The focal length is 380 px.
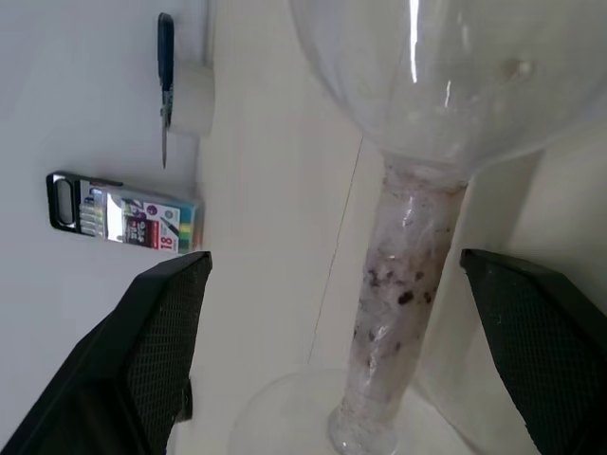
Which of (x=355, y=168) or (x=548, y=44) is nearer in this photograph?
(x=548, y=44)

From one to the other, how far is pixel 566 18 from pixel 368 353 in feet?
0.282

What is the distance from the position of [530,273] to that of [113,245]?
0.546 meters

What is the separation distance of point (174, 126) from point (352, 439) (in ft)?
1.266

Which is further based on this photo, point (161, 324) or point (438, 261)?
point (438, 261)

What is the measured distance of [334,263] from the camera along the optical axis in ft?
0.592

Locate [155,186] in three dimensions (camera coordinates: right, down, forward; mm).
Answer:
(-192, -55, 493)

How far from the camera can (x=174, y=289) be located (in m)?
0.074

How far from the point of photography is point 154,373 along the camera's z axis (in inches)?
2.51

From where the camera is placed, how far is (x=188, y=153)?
49.7 centimetres

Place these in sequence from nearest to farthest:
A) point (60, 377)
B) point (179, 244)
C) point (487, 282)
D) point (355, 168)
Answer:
point (60, 377)
point (487, 282)
point (355, 168)
point (179, 244)

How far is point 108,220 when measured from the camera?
18.28 inches

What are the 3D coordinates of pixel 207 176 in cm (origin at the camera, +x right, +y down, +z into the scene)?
(-11.2, -6.2, 45.4)

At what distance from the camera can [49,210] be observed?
18.34 inches

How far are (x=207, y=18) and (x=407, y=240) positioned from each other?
452 millimetres

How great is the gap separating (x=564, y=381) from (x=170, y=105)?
43.5 centimetres

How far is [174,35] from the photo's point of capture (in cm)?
42.1

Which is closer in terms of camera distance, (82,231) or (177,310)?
(177,310)

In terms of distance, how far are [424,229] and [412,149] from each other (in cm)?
1.9

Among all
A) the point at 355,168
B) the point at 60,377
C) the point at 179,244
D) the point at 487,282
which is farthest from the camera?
the point at 179,244

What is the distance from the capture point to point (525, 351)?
0.242ft

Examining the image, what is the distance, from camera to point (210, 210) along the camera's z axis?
1.444 feet

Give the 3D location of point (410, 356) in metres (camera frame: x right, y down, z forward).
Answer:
(0.030, 0.035, 0.100)
